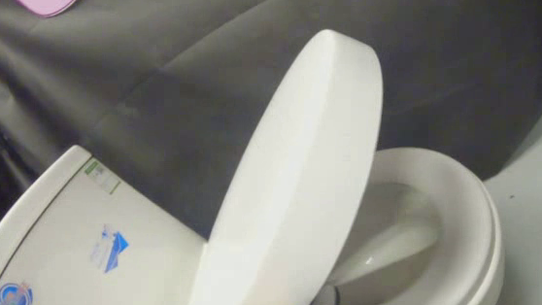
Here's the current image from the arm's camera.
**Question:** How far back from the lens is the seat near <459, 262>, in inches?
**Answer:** 10 in.

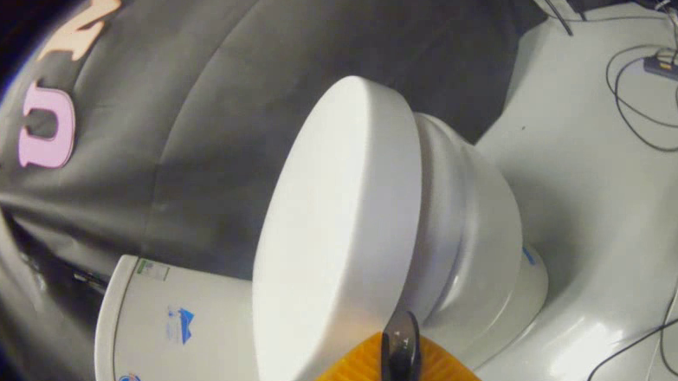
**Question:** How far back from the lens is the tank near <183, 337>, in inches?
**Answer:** 14 in.

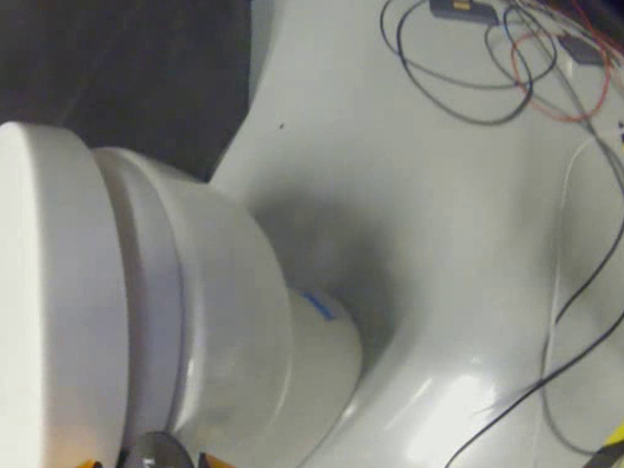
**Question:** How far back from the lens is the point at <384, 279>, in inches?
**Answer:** 17 in.

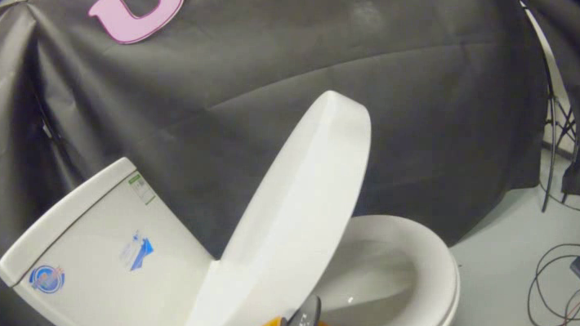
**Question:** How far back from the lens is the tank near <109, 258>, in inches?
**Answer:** 12 in.

